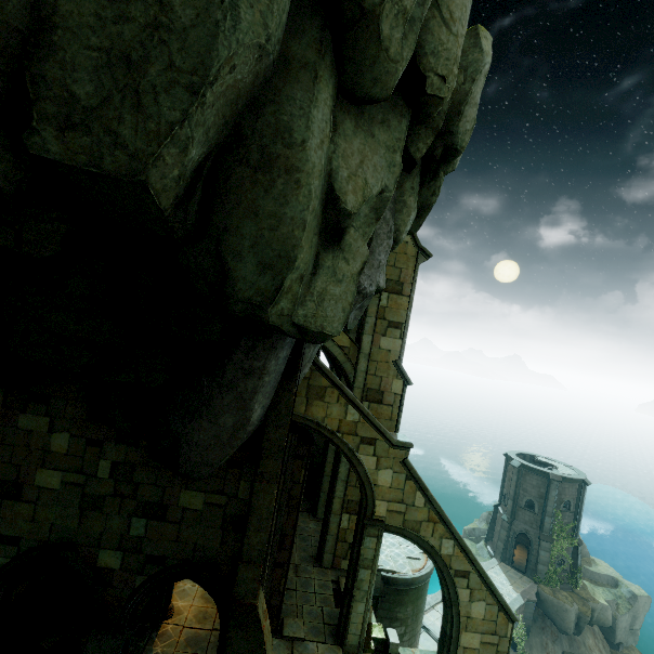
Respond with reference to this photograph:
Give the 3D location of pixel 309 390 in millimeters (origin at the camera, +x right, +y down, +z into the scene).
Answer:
(-646, 2239, 12291)

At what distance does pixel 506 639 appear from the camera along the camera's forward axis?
42.5ft

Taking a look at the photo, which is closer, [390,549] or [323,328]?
[323,328]

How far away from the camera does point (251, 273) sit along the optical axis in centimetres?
616

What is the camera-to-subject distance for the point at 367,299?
9431mm

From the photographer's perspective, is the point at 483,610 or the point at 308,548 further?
the point at 308,548

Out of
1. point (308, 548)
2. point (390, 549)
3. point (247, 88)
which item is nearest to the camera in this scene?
point (247, 88)

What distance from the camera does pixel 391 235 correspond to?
9668 mm

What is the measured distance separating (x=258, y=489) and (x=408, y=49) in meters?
9.51

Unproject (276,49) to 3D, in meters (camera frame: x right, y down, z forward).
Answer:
(-0.74, -4.05, 4.97)

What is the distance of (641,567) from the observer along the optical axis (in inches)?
2558

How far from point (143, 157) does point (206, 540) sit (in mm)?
8118

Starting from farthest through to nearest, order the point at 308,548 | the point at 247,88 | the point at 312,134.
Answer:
the point at 308,548 → the point at 312,134 → the point at 247,88

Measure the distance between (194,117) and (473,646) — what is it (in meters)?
18.0

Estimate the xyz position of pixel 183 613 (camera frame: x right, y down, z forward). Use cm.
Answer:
(-518, 1030, 1252)

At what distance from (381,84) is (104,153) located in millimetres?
4870

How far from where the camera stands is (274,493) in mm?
8154

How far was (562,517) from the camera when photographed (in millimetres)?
33109

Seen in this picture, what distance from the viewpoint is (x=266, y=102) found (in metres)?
5.39

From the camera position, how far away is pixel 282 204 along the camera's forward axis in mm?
5819

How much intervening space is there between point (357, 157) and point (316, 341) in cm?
383

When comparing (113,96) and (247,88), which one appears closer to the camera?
(113,96)

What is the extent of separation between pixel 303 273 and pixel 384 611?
18557 mm
